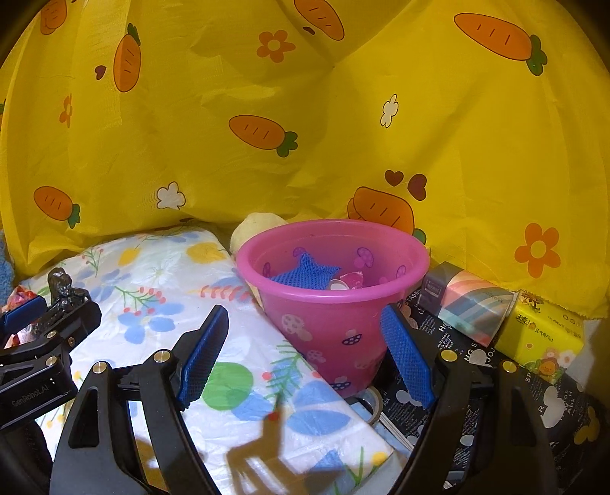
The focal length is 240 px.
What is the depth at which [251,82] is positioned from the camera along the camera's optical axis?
435 mm

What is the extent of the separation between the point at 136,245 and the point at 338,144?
52.3cm

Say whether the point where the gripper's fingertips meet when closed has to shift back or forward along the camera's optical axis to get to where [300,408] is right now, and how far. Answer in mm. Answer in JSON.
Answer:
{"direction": "forward", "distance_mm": 46}

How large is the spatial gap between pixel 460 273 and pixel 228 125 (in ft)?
1.87

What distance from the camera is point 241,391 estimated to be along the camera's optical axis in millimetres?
189

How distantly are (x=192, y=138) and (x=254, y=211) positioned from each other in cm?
23.4

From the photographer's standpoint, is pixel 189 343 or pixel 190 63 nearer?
pixel 189 343

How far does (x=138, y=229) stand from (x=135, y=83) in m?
0.33

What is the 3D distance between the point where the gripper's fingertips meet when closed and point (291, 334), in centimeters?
14.0

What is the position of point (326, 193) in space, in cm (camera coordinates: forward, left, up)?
(59.6, -6.0, 14.4)

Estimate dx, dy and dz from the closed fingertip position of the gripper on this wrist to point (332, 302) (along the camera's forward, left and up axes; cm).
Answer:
(6.3, -2.3, -0.7)

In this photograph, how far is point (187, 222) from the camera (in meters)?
0.52

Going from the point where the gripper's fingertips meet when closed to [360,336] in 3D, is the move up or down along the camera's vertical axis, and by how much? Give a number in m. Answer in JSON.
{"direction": "down", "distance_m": 0.058}

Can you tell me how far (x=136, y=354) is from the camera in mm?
208

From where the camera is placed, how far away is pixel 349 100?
0.46 meters

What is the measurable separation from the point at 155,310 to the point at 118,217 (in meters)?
0.28

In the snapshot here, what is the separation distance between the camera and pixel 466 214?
327 millimetres

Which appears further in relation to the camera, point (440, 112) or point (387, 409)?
point (387, 409)

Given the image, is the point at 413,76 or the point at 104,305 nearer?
the point at 104,305

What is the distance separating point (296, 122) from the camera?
511 mm

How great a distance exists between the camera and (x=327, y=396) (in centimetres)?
18.6

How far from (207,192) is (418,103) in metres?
0.46

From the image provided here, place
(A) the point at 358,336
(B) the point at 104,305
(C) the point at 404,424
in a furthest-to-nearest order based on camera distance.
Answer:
(C) the point at 404,424, (B) the point at 104,305, (A) the point at 358,336

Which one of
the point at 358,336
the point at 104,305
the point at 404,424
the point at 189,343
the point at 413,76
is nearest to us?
the point at 189,343

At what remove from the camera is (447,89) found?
0.26 metres

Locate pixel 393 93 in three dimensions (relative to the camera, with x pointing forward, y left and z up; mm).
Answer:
(351, -171, 296)

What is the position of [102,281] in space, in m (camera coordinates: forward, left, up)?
(0.331, 0.391, -0.063)
